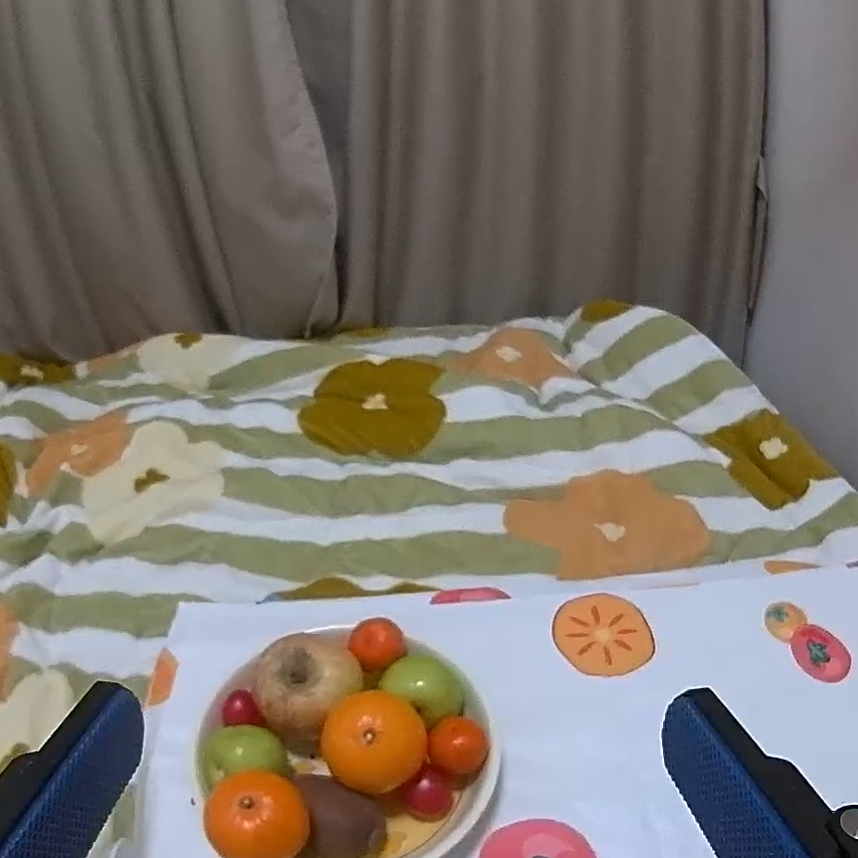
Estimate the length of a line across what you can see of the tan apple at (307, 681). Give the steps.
Real size ~ 7.4 cm
Opposite edges: (266, 725), (346, 641)
Size in the image = sqrt((346 - 266)**2 + (725 - 641)**2) = 116 px
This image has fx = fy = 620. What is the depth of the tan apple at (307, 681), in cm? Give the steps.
Distance = focal length * real size / size in the image = 620 * 7.4 / 116 = 39.6 cm
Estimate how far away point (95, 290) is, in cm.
129.7
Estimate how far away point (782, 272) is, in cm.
116.1
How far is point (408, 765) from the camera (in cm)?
32.4
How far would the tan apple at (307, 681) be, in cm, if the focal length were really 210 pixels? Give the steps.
Distance = focal length * real size / size in the image = 210 * 7.4 / 116 = 13.4 cm
